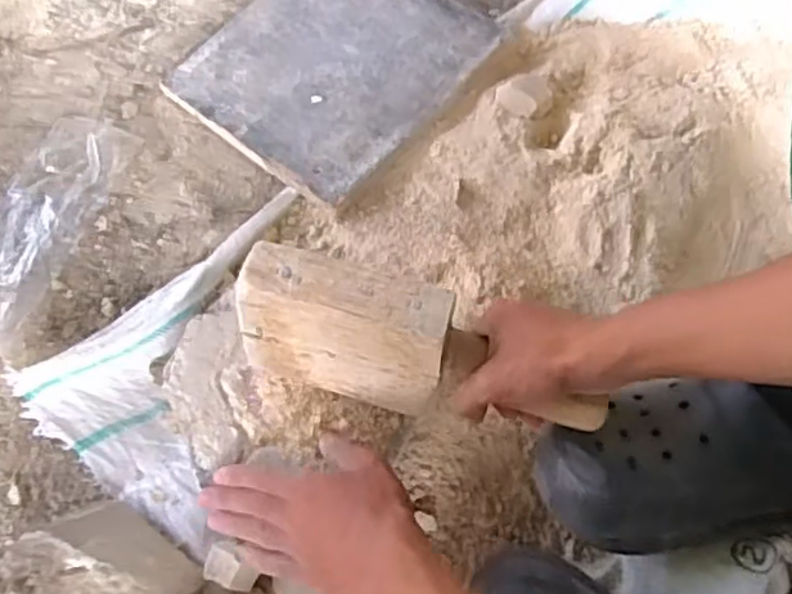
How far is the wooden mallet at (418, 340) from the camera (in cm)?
53.7
